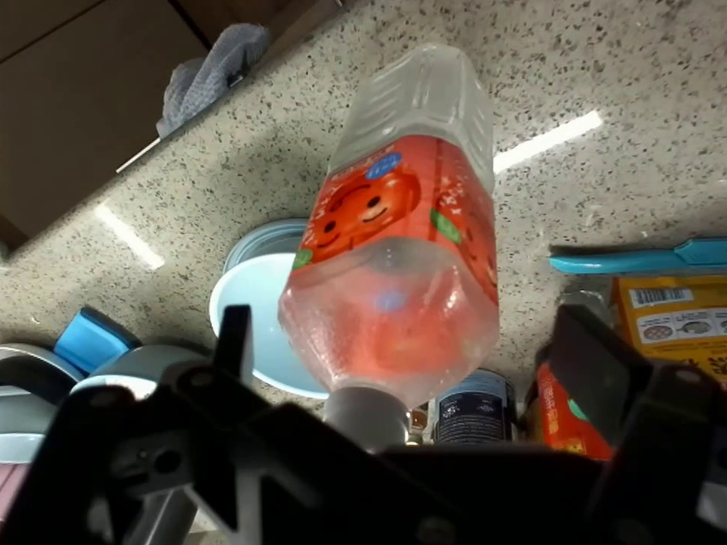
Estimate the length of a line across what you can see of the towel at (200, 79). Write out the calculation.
Actual size ≈ 13.8 cm
Endpoints: (162, 110), (265, 29)
Size in the image = √((265 − 162)² + (110 − 29)²) = 131 px
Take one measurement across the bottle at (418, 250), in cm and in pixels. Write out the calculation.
Actual size ≈ 9.2 cm
Endpoints: (312, 212), (495, 279)
Size in the image = √((495 − 312)² + (279 − 212)²) = 195 px
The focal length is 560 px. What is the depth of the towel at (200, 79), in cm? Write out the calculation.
Depth = focal length × actual size / size in the image = 560 × 13.8 / 131 = 59.0 cm
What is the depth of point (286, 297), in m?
0.243
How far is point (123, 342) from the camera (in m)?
0.686
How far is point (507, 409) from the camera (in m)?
0.566
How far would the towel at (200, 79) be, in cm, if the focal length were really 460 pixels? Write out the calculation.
Depth = focal length × actual size / size in the image = 460 × 13.8 / 131 = 48.5 cm
